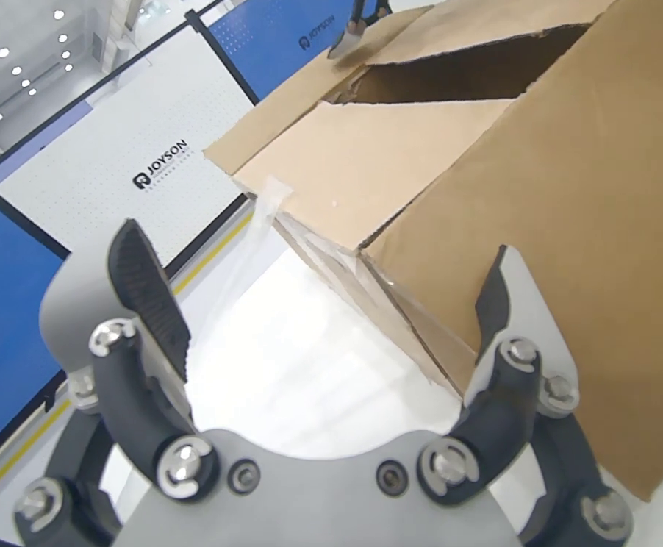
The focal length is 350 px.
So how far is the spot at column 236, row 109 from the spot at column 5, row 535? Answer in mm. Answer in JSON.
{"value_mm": 2538}
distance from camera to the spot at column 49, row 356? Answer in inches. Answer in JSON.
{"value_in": 78.6}
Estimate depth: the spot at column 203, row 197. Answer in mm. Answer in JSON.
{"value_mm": 2307}
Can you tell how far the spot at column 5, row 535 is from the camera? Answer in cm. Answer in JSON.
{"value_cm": 147.7}
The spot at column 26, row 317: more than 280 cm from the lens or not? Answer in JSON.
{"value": false}
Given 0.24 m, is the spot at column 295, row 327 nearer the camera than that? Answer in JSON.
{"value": false}
